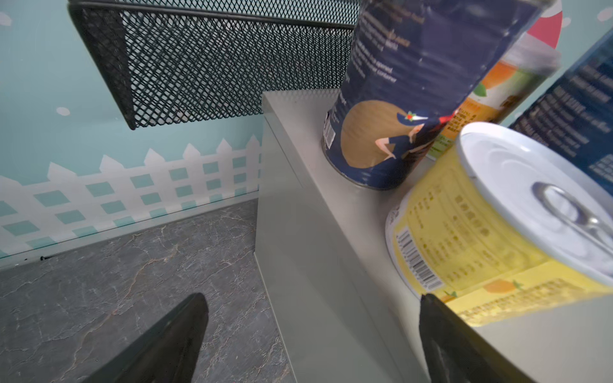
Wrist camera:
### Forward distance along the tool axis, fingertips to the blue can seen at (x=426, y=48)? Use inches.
About 1.7 inches along the axis.

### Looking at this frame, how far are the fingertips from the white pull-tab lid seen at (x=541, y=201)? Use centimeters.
About 10.0 centimeters from the white pull-tab lid seen at (x=541, y=201).

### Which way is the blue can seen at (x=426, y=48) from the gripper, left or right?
For the blue can seen at (x=426, y=48), it's right.

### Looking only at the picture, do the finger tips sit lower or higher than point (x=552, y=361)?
The finger tips are higher in the picture.

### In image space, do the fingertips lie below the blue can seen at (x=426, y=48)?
Yes.

